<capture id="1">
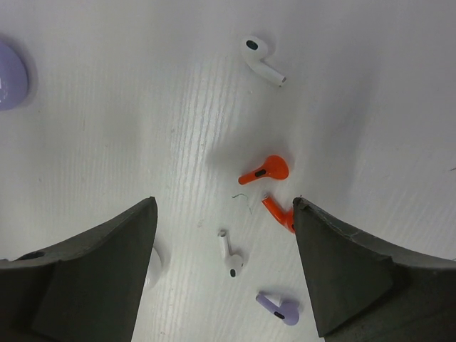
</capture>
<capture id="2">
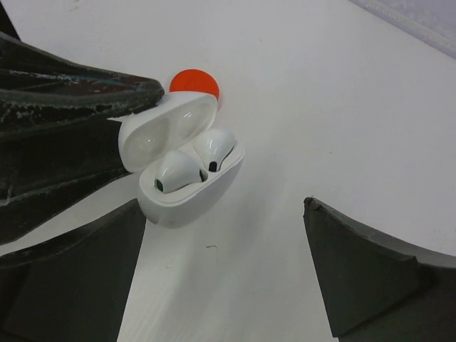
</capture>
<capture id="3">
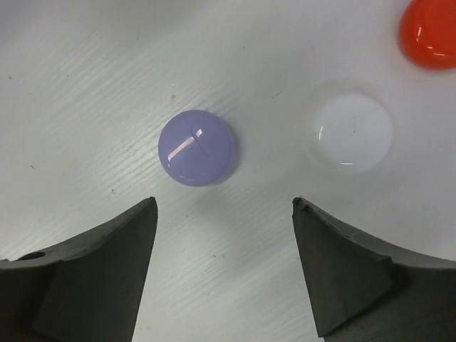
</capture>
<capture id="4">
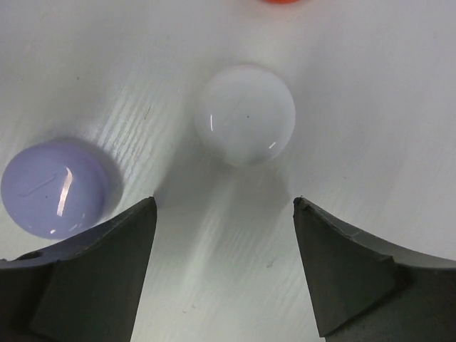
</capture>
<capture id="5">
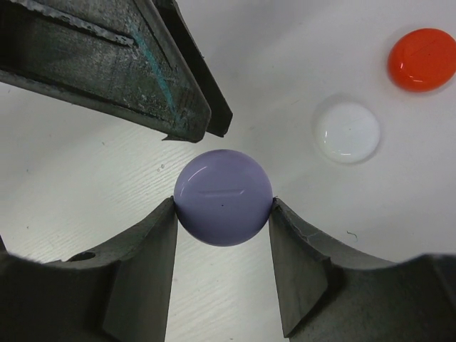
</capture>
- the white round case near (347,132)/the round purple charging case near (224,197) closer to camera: The round purple charging case.
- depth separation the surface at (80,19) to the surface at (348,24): 6.1 inches.
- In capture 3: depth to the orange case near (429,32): 6.0 inches.
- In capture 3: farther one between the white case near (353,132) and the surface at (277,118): The surface at (277,118).
